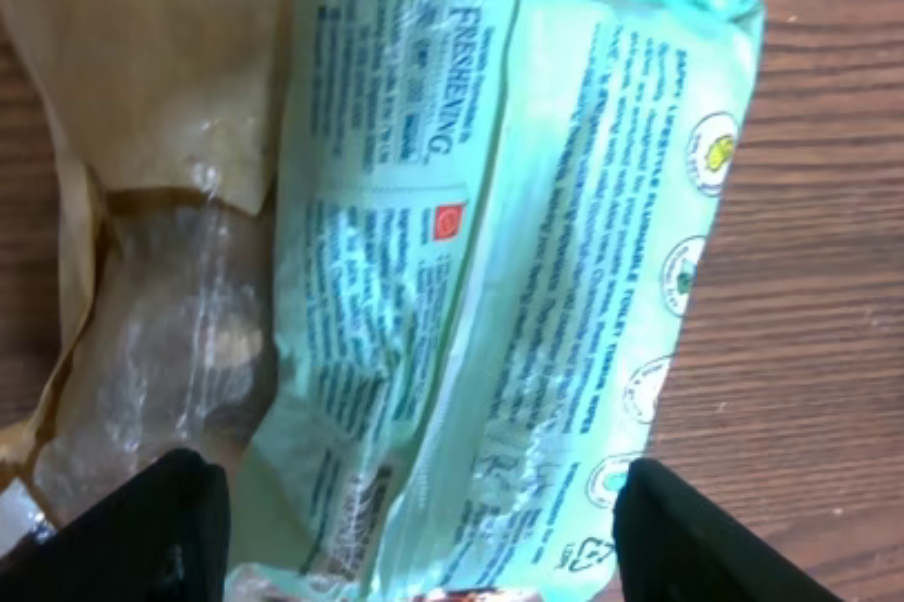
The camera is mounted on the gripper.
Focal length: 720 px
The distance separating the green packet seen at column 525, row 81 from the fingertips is 2.2 inches.
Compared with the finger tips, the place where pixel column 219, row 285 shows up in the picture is higher.
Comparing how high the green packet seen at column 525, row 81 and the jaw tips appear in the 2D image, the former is higher.
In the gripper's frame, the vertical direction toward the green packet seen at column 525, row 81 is up.
